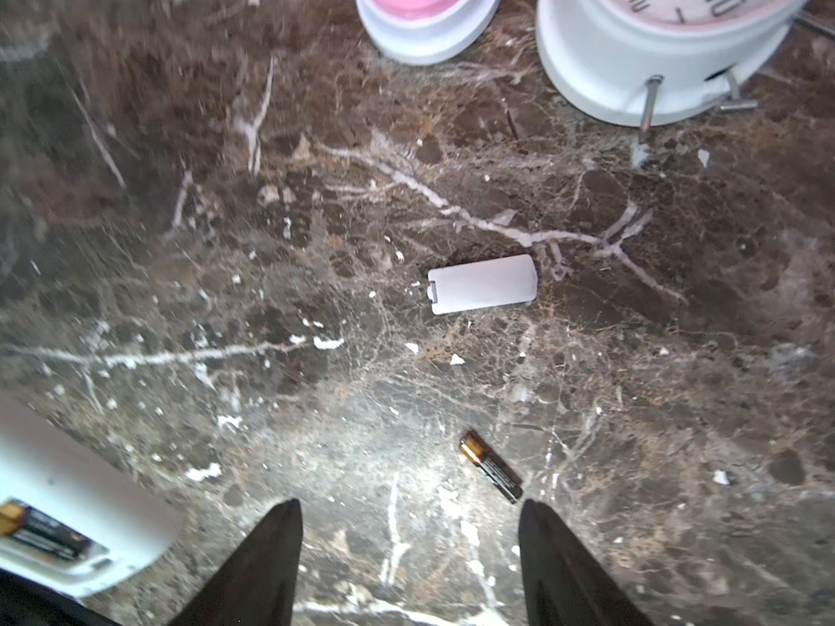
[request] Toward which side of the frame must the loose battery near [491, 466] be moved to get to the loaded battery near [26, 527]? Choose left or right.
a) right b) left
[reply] b) left
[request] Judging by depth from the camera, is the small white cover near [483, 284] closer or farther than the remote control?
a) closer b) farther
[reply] b) farther
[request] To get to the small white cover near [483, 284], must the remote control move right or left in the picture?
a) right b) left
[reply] a) right
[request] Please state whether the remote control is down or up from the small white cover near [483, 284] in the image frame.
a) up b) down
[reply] b) down
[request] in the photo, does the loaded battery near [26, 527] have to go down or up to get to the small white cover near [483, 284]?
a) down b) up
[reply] b) up
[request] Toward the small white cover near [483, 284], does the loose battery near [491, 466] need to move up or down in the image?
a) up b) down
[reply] a) up
